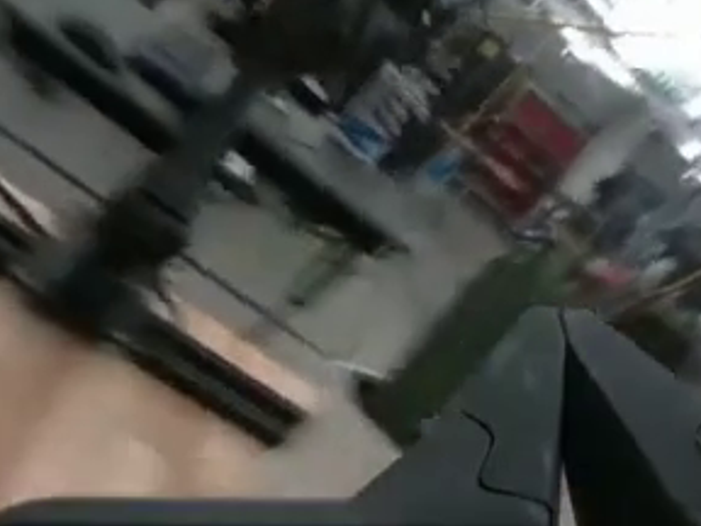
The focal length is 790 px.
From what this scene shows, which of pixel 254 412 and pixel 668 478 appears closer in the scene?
pixel 668 478

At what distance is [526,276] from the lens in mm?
726

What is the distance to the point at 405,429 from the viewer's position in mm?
762

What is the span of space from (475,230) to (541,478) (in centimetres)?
515.9

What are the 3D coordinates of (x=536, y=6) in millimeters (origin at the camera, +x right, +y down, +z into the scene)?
(1120, -1551, 4580)

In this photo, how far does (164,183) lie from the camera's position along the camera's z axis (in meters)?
0.787

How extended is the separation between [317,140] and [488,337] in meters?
0.851

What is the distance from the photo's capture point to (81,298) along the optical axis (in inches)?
32.04

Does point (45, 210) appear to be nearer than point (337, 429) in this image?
No

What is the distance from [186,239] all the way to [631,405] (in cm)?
74.8

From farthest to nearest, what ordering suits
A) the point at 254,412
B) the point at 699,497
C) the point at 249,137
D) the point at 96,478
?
the point at 249,137
the point at 254,412
the point at 96,478
the point at 699,497

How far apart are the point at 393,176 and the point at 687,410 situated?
1.653 meters

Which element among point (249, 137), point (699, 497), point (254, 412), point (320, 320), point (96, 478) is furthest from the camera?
point (320, 320)

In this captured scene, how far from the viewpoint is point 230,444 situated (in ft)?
2.742

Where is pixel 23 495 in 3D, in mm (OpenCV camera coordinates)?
(-227, 163, 618)

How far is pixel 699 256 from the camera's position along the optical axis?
4.733m

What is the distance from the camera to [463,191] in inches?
201.43

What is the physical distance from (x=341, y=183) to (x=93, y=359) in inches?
27.20

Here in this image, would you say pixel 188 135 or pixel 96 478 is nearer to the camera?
pixel 96 478

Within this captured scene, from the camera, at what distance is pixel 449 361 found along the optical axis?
74.6cm

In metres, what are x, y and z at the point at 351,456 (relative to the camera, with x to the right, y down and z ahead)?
(0.004, 0.173, 0.736)

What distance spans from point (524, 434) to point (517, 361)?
19 mm

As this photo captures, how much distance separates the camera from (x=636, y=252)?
15.978ft
